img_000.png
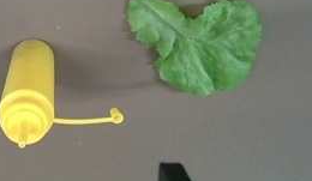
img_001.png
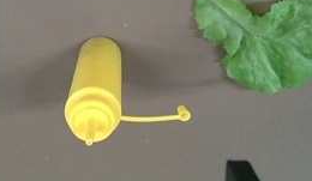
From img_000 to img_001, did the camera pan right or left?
Left.
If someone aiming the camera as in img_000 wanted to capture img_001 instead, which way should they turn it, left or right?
Left.
